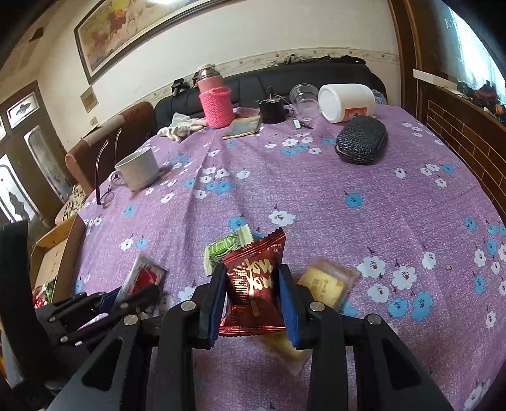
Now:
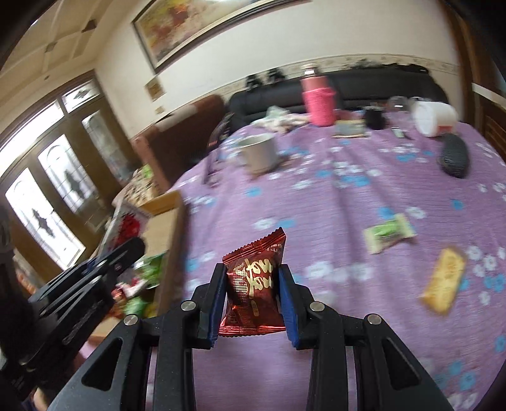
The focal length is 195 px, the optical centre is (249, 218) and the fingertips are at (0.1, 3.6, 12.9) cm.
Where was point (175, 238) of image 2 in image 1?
[64, 265]
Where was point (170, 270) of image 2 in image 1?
[59, 293]
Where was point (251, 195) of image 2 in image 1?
[127, 214]
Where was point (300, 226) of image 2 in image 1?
[150, 245]
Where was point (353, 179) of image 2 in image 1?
[216, 185]
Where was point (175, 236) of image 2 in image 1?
[65, 262]
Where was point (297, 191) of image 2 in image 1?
[160, 206]
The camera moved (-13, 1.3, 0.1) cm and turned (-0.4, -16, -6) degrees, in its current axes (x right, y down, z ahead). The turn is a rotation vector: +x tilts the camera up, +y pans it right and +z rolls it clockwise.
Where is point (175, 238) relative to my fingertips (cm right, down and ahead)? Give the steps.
In image 1: (64, 265)
Lens distortion: too large to triangulate
Estimated depth ≈ 28.8 cm
Right of the camera ≈ -11.8 cm
Down from the camera ≈ 3.3 cm
From the fingertips = (right, down, depth) − fingertips = (-11.8, 3.3, 28.8) − (0.1, 3.6, 12.9) = (-11.9, -0.3, 15.9) cm
If I closed now, would that point be between the fingertips? no
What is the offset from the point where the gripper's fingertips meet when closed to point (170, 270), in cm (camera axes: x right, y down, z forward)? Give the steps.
In image 1: (59, 293)
Lens distortion: too large to triangulate
Estimated depth ≈ 24.4 cm
Right of the camera ≈ -10.8 cm
Down from the camera ≈ 7.1 cm
From the fingertips = (right, down, depth) − fingertips = (-10.8, 7.1, 24.4) − (0.1, 3.6, 12.9) = (-10.9, 3.5, 11.5) cm
If I closed now, would that point be between the fingertips? no
